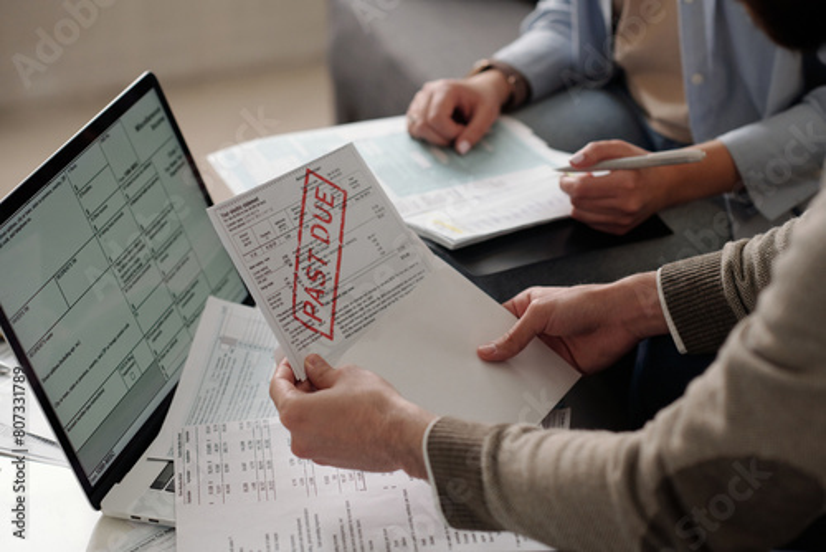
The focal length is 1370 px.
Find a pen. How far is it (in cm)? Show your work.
Location: (643, 161)
Edges: (555, 169), (704, 154)
Span in the image = sqrt((704 - 555)^2 + (169 - 154)^2) = 150 px
Real span ≈ 13.0 cm
Depth = focal length * real span / span in the image = 1370 * 13.0 / 150 = 118.7 cm
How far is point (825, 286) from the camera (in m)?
0.772
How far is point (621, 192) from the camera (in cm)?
123.8
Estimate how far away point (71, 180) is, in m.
0.980
